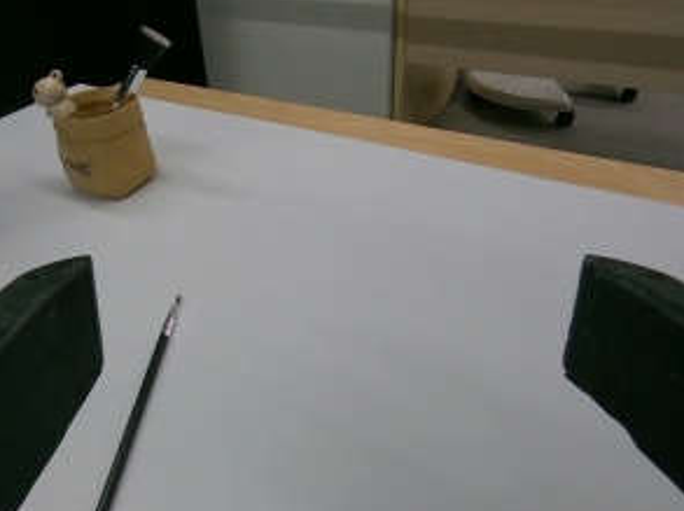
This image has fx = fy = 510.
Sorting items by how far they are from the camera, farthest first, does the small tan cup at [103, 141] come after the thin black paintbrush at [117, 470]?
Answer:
no
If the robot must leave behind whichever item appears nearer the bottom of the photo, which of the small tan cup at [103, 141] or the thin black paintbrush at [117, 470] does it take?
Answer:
the small tan cup
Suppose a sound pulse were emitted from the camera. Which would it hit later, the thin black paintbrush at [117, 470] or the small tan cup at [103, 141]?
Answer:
the small tan cup
